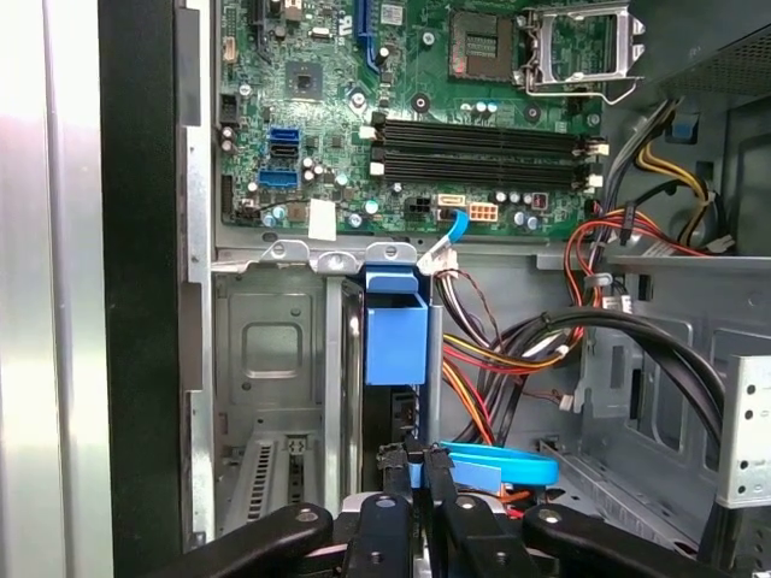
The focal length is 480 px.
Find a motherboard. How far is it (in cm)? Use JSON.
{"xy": [383, 108], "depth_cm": 29.7}
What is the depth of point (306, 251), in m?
0.154
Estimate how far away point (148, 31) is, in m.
0.127
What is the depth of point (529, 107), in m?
0.312
